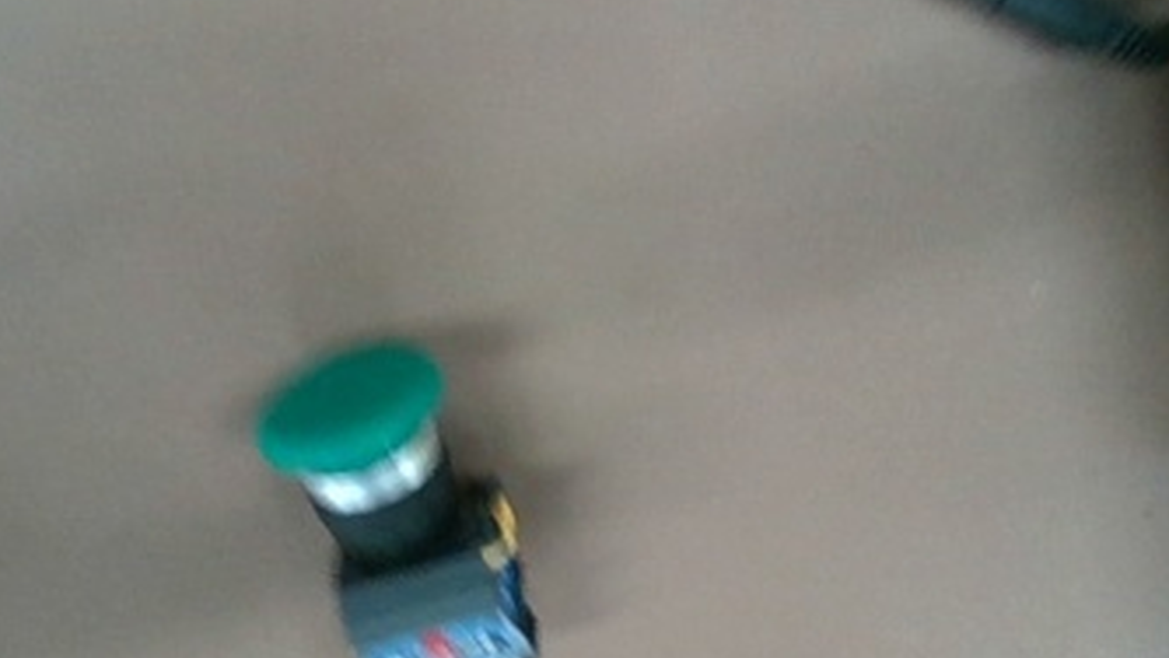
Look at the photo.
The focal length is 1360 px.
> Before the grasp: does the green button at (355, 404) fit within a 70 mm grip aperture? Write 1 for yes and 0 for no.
1
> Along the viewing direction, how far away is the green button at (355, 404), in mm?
It's roughly 264 mm from the lens.
